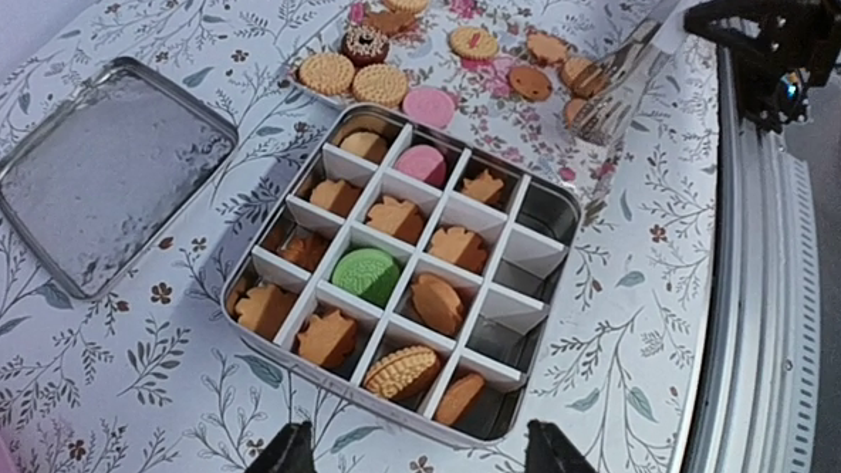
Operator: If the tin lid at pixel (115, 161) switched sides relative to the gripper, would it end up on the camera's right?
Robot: Yes.
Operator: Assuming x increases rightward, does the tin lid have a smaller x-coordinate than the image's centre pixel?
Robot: Yes.
